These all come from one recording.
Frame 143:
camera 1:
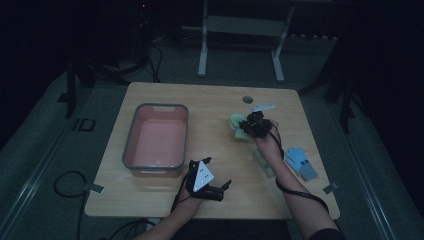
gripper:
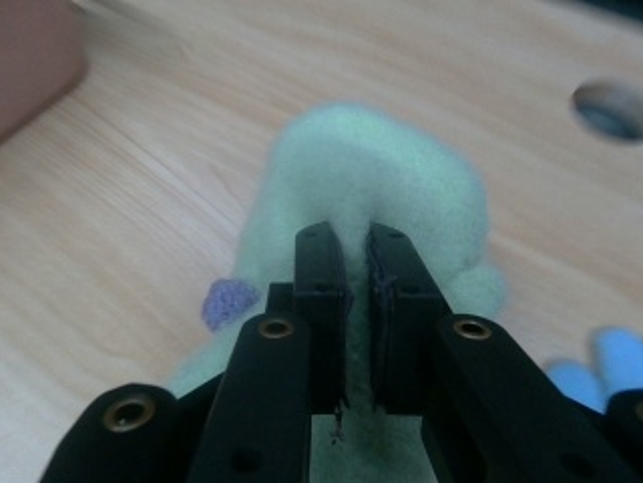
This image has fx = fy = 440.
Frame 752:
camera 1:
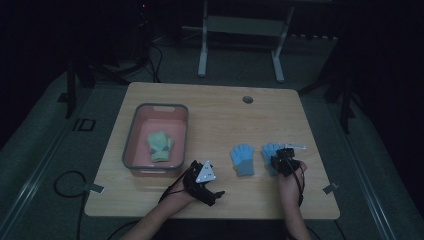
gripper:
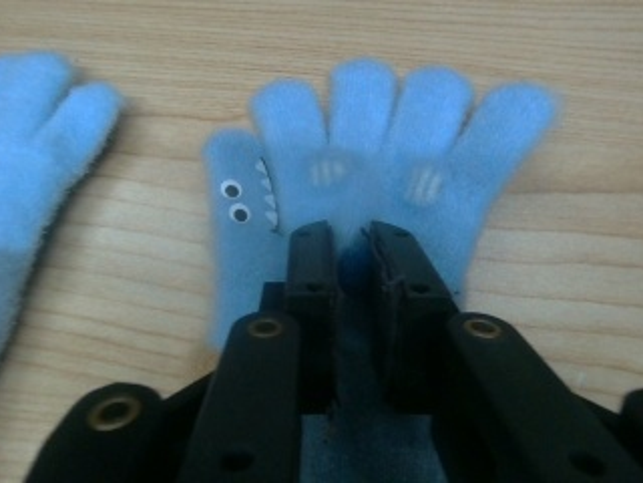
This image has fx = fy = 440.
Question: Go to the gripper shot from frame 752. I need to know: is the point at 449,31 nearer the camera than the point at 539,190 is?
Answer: No.

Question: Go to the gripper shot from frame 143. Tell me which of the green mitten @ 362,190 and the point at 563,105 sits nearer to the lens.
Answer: green mitten @ 362,190

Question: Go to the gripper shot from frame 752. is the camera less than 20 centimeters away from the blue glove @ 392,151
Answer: Yes.

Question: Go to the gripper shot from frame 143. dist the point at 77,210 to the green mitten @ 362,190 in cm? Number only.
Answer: 17

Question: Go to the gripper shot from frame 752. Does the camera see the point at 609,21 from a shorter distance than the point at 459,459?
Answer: No.

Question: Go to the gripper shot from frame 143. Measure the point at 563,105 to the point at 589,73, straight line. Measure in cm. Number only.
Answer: 4

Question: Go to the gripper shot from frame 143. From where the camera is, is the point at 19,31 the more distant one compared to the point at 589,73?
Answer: No.

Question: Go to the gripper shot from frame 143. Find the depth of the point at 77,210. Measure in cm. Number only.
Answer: 21

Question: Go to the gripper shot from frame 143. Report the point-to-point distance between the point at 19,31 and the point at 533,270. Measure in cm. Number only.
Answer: 27

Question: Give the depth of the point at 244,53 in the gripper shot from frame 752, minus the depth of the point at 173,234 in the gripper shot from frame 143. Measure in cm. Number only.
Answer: -6

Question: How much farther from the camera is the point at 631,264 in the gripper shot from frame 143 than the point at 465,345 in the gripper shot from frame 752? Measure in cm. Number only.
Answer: 14

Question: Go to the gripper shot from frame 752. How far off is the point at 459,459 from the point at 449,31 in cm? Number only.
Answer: 14

